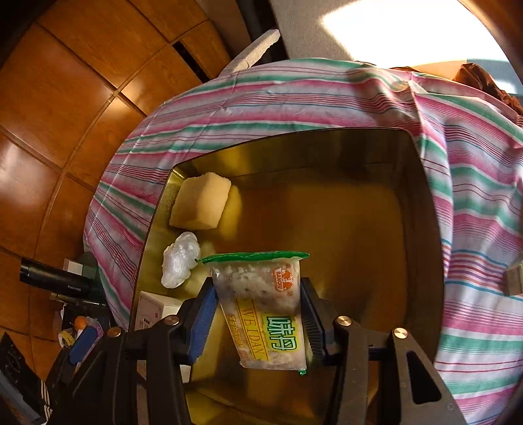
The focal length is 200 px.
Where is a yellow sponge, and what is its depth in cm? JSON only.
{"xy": [200, 201], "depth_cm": 21.5}
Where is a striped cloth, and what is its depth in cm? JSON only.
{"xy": [338, 99], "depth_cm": 22.8}
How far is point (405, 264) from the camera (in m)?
0.137
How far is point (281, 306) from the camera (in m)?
0.099
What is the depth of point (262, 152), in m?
0.204
